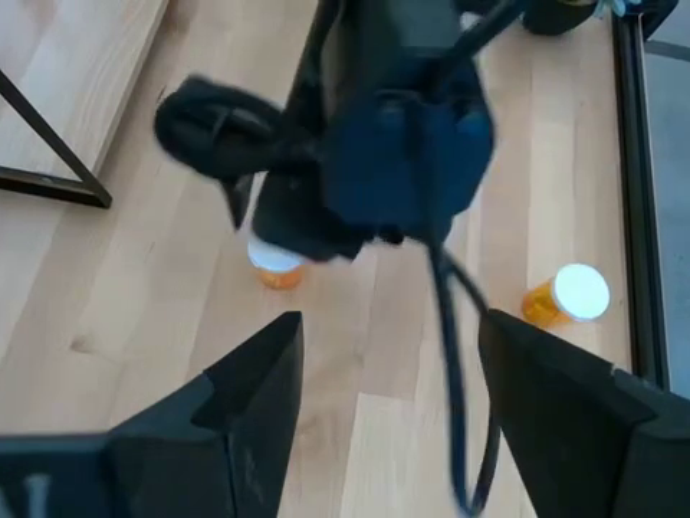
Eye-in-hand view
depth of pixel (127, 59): 16.4in.
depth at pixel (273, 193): 8.8in.
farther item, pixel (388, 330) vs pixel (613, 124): Pixel (613, 124).
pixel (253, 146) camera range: 9.7in.
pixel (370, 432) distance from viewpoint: 14.7in.
